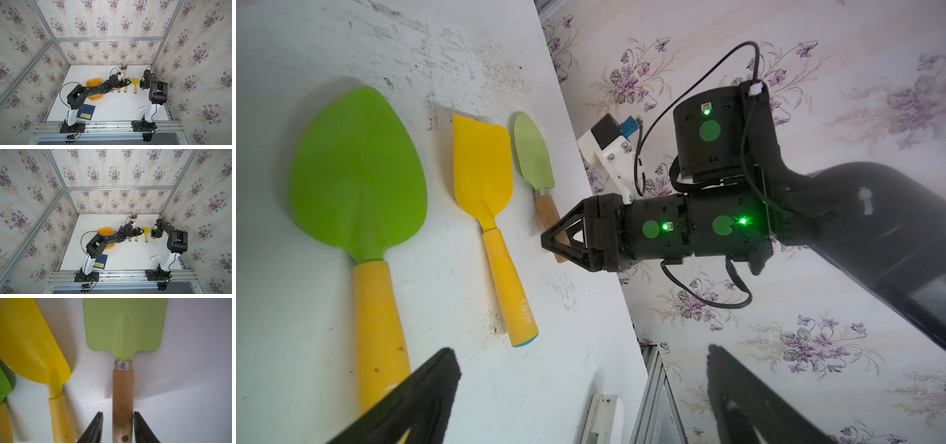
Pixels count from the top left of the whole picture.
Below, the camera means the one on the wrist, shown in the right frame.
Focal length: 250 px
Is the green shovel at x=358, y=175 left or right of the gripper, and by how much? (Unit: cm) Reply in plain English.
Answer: Relative to the jaws, the side-to-side position of the green shovel at x=358, y=175 is 15.0 centimeters to the left.
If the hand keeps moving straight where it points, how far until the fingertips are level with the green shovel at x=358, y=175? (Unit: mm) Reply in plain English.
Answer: Only counting the approach direction, the green shovel at x=358, y=175 is forward of the fingertip plane by 95 millimeters.
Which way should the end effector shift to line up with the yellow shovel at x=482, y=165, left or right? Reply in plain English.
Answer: In this image, the yellow shovel at x=482, y=165 sits on the gripper's left.
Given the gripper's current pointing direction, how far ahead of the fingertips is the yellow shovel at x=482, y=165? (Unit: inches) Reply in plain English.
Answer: Ignoring sideways offset, the yellow shovel at x=482, y=165 is ahead of the fingertips along the gripper's axis by 6.9 inches.
